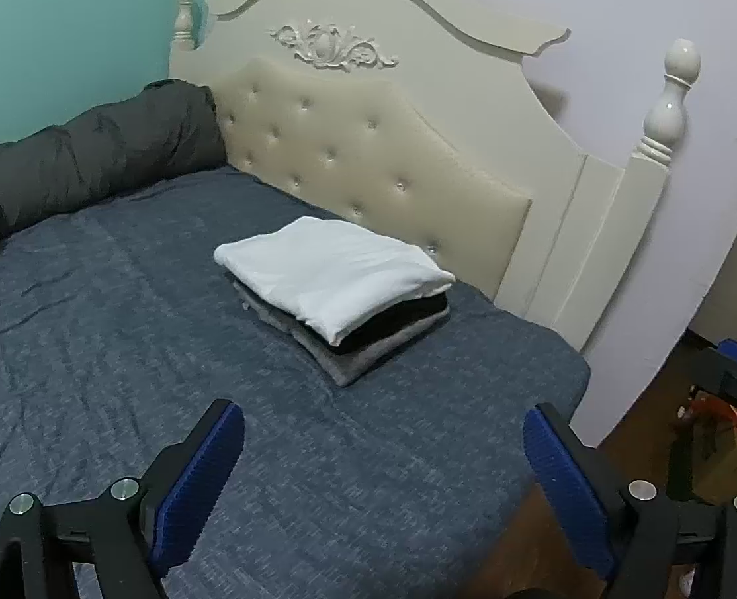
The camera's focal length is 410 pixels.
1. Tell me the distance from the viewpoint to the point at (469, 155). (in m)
Its depth is about 0.695 metres.
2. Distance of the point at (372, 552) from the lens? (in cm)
Roughly 37.5 centimetres.
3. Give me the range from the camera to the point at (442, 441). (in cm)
That's 50.1 centimetres.
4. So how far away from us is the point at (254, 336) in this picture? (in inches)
About 24.6 inches.
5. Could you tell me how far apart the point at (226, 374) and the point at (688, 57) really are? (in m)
approx 0.824 metres
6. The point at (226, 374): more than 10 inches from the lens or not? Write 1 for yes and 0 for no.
1
